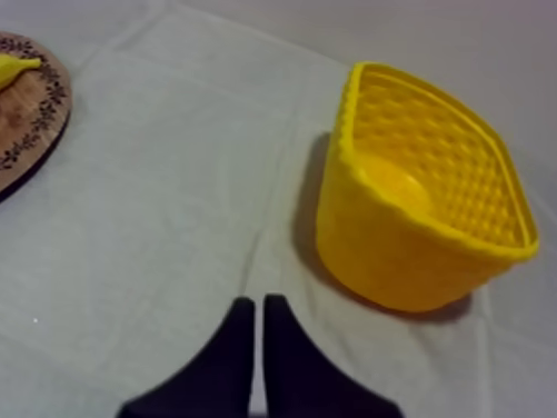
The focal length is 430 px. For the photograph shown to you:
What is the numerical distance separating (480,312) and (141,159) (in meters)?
0.344

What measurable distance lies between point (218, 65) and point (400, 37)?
273 mm

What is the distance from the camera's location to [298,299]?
0.321 metres

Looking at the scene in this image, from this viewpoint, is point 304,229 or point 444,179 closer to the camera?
point 304,229

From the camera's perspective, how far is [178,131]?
0.409m

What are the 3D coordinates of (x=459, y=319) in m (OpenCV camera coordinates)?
(0.164, 0.100, 0.358)

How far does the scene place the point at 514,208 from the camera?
342 millimetres

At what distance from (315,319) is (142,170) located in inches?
7.47

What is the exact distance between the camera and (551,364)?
1.161ft

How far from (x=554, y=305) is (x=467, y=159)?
20.2cm

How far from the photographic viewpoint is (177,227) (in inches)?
12.98

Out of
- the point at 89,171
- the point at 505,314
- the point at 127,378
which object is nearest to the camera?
the point at 127,378

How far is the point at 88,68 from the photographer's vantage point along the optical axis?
437mm

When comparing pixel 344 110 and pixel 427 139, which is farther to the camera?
pixel 427 139

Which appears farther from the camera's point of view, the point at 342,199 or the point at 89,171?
the point at 89,171

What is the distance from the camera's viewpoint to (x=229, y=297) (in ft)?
0.993

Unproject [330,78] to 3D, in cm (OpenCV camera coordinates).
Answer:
(7.3, -18.4, 58.6)

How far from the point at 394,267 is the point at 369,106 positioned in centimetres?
20.4

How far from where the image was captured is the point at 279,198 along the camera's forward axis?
0.388m

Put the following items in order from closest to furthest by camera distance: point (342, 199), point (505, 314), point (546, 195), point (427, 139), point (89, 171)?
point (342, 199) → point (89, 171) → point (505, 314) → point (427, 139) → point (546, 195)

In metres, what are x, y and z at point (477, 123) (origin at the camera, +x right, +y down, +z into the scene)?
(0.210, -0.090, 0.417)

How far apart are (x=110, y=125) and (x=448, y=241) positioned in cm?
31.3

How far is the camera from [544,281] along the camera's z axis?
44.0cm
